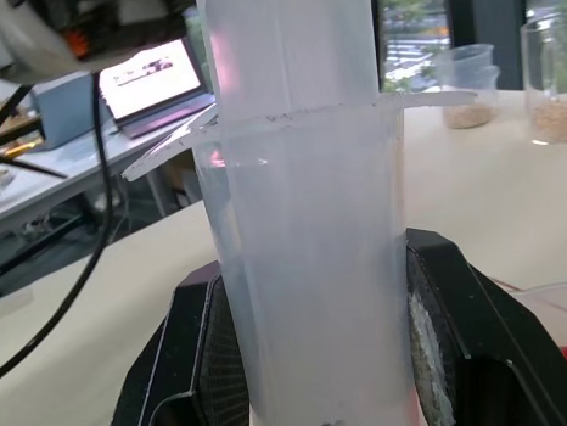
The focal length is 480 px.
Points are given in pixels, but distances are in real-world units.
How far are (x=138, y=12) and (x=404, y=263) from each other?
17.7cm

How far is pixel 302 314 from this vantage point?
77mm

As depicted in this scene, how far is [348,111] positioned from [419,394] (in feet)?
0.17

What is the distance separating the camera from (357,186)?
74mm

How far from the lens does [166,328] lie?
71mm

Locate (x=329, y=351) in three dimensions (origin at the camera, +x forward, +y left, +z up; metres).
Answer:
(0.079, -0.008, -0.023)

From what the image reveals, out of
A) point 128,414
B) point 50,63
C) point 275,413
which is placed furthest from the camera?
point 50,63

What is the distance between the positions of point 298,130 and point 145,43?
18.0cm

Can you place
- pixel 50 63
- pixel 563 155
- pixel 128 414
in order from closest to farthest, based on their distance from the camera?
pixel 128 414 < pixel 50 63 < pixel 563 155

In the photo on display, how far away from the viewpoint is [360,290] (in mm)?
77

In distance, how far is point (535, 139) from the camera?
1.766ft

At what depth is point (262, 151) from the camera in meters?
0.07

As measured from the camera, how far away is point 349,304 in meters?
0.08

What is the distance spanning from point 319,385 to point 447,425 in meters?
0.02

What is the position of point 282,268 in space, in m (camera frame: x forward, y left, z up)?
(0.076, 0.000, -0.009)

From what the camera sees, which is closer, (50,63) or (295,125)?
(295,125)

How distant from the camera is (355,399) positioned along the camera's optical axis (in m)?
0.08

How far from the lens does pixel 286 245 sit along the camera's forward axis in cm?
7.5

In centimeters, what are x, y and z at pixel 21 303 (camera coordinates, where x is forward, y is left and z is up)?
(52.8, 29.6, -10.2)

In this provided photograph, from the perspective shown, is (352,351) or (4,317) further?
(4,317)

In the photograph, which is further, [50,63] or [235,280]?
[50,63]

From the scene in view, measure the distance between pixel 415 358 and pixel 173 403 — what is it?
0.143ft
